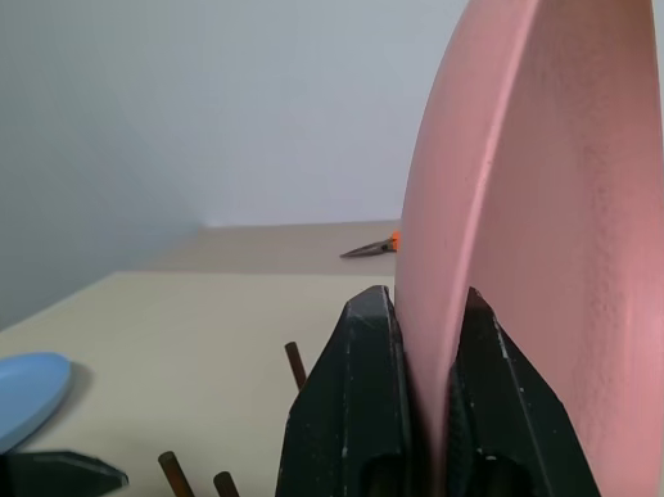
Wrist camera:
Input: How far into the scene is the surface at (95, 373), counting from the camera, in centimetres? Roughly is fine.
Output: About 55 centimetres
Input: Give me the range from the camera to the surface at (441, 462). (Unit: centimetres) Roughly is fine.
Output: About 6 centimetres
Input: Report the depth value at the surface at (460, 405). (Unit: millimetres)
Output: About 60 millimetres
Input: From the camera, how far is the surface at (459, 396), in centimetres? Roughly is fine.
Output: About 6 centimetres
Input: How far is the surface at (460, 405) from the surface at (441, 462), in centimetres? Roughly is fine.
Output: About 1 centimetre
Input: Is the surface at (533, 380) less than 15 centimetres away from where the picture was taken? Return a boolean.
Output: True
